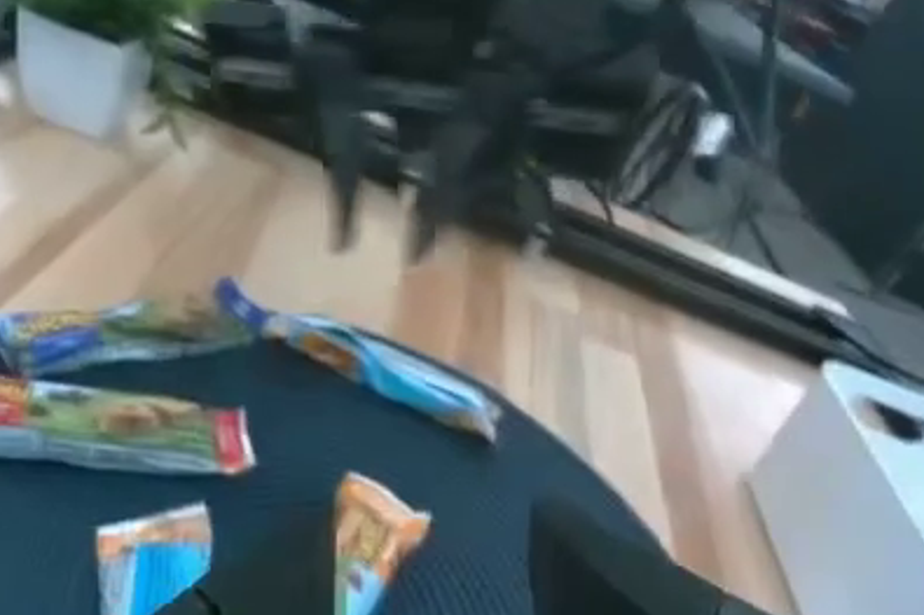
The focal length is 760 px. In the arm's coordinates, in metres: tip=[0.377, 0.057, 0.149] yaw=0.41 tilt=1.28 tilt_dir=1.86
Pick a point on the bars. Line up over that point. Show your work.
Bars: pixel (366, 550)
Where the gripper would land: below the picture
Error right in the picture ≈ 0.045 m
Error up in the picture ≈ 0.117 m
Picture right, in the arm's axes = (cos(yaw), sin(yaw)) = (cos(0.41), sin(0.41)) = (0.917, 0.399)
Picture up, in the arm's axes = (-sin(yaw), cos(yaw)) = (-0.399, 0.917)
Move = error right * picture right + error up * picture up = 0.045 * (0.917, 0.399) + 0.117 * (-0.399, 0.917) = (-0.005, 0.125) m
New position = tip + move = (0.377, 0.057) + (-0.005, 0.125) = (0.372, 0.182) m
Distance to move = sqrt((-0.005)^2 + 0.125^2) = 0.125 m
Lined up before the move (within 0.02 m)? 0.125 >= 0.02, so no
